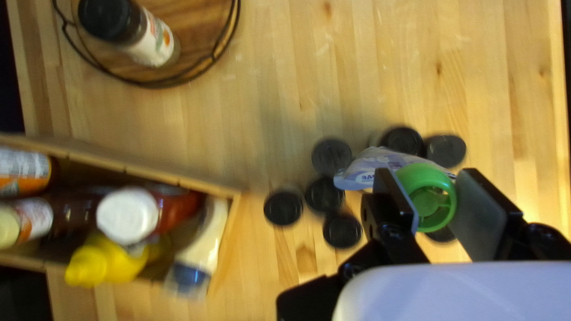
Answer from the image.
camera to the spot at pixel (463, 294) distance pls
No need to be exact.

Judging by eye, the spot at pixel (463, 294) is 7 cm from the camera.

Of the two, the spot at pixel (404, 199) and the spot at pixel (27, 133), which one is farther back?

From the camera's viewpoint, the farther of the spot at pixel (404, 199) and the spot at pixel (27, 133) is the spot at pixel (27, 133).

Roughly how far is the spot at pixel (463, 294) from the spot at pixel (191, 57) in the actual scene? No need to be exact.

The 3D distance between the spot at pixel (463, 294) and the spot at pixel (191, 57) comes to 45 cm.

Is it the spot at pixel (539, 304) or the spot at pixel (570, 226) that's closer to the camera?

Checking the spot at pixel (539, 304) against the spot at pixel (570, 226), the one with less depth is the spot at pixel (539, 304).

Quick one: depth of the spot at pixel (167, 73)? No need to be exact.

The depth of the spot at pixel (167, 73) is 46 cm.

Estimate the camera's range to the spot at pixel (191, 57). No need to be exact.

Along the camera's viewing axis, the spot at pixel (191, 57) is 45 cm out.

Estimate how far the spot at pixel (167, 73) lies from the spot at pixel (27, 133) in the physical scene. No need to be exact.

The estimated distance from the spot at pixel (167, 73) to the spot at pixel (27, 133) is 24 cm.

